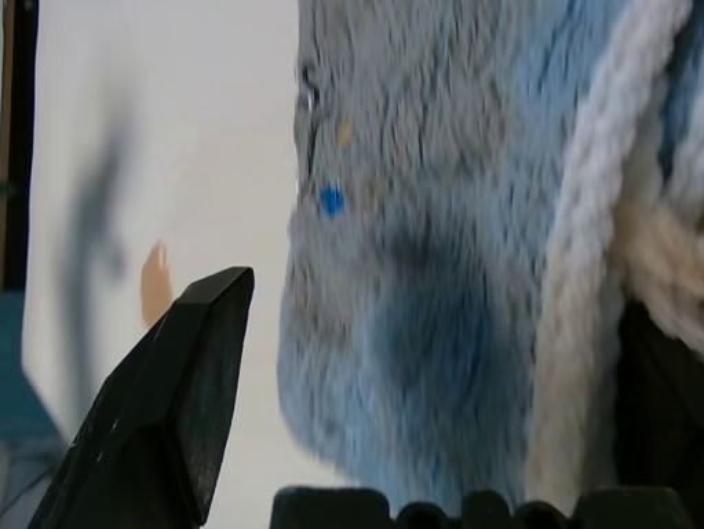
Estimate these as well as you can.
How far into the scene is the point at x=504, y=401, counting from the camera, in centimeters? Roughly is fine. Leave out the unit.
11
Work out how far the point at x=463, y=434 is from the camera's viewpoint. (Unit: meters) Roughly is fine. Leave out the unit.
0.12
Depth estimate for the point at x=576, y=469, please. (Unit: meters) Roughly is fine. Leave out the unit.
0.10
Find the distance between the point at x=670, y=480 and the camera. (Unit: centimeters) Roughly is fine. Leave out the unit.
8
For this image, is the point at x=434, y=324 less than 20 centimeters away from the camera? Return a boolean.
true
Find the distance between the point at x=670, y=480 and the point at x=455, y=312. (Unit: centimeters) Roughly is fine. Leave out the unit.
5
